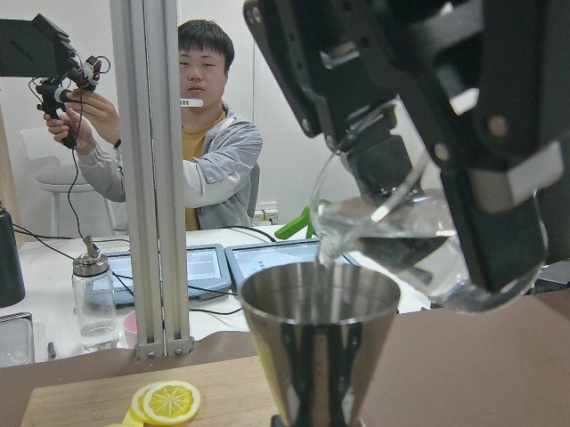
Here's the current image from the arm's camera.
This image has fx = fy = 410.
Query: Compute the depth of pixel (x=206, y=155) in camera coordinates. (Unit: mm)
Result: 1197
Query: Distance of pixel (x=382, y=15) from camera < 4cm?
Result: Nope
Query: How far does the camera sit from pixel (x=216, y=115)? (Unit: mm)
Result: 1279
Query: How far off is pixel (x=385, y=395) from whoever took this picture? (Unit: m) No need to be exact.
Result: 0.48
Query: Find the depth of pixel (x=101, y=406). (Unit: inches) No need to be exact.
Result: 17
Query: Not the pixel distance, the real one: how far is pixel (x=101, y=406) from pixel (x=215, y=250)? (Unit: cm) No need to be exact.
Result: 61
